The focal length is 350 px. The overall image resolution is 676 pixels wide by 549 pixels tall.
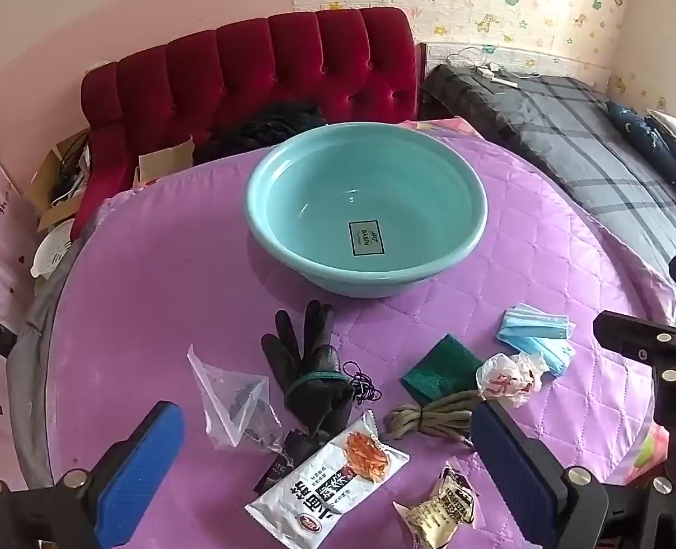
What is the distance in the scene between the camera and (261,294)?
0.40 metres

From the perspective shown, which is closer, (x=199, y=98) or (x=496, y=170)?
(x=496, y=170)

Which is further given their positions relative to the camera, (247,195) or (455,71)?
(455,71)

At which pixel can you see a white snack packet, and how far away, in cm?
(331,483), 25.4 cm

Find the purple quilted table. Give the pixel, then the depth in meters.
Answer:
(163, 309), 0.384 meters

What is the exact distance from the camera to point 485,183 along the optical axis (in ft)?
1.65

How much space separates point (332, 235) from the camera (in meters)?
0.44

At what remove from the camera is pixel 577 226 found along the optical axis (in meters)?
0.44

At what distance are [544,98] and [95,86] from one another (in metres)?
1.80

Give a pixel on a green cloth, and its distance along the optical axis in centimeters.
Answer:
(440,369), 33.2 centimeters

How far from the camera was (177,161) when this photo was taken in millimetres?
1028

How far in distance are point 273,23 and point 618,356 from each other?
4.268ft

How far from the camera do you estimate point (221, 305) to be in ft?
1.28

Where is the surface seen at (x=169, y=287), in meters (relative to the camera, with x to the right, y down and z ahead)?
(-0.215, 0.014, 0.403)

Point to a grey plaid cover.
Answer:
(611, 152)

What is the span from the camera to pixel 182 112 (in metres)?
1.01

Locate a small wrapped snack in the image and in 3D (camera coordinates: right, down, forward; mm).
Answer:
[437,514], at (87, 199, 229)

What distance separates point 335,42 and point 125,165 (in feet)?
2.75

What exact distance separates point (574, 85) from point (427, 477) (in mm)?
2066

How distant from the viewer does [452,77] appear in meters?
1.23

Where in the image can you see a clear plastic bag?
[230, 400]

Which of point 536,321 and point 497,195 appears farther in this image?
point 497,195

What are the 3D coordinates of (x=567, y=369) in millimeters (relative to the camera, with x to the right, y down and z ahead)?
(266, 102, 321)
